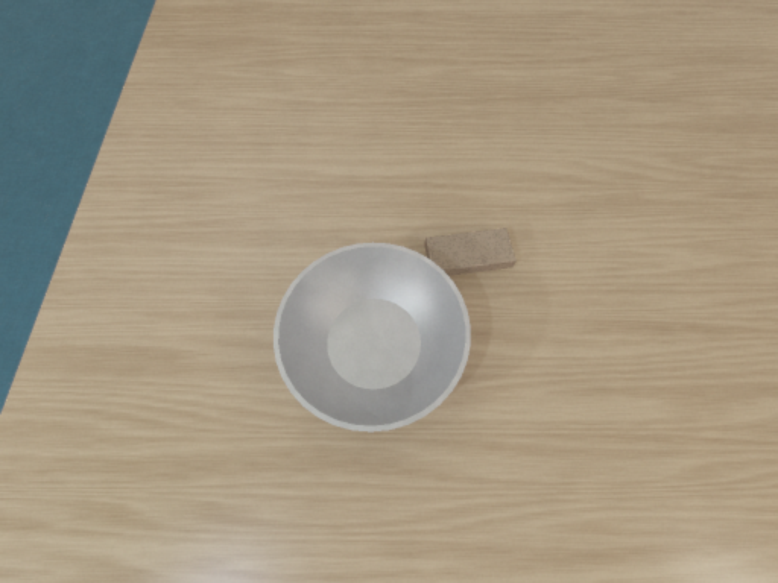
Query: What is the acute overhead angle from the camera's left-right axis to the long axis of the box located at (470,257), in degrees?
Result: 8
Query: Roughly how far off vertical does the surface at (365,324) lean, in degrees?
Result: 90
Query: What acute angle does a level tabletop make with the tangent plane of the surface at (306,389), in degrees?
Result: 59
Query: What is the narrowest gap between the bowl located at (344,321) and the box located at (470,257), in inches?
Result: 0.6
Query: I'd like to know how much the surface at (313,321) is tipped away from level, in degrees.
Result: 45
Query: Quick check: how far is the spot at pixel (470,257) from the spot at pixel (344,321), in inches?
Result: 4.0
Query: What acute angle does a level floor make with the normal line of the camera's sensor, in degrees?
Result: 66
